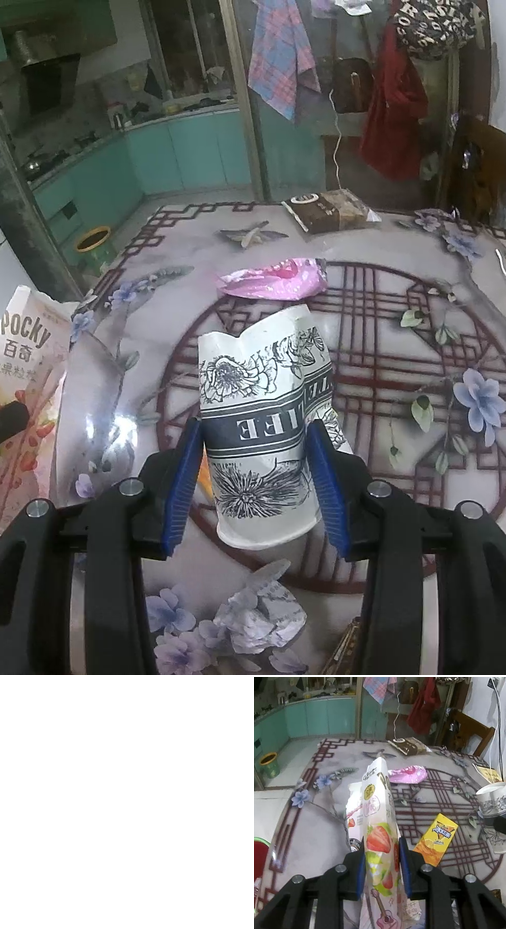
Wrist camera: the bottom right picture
The straight-line distance between the pink-and-white Pocky strawberry box at x=378, y=835 and the green bin at x=269, y=765 is 1950 millimetres.
Of point x=367, y=751 and the green bin at x=269, y=765, the camera is farther from the green bin at x=269, y=765.
Point x=323, y=792 and the yellow juice carton at x=436, y=842 sit about 322 millimetres from each other.
The estimated depth of the yellow juice carton at x=436, y=842 from the camera is 276 millimetres.
Between the pink-and-white Pocky strawberry box at x=378, y=835 and point x=459, y=782, the one that lies farther from the camera is point x=459, y=782.
Measured point to point, point x=276, y=813 and point x=383, y=816 are 1491 millimetres apart.
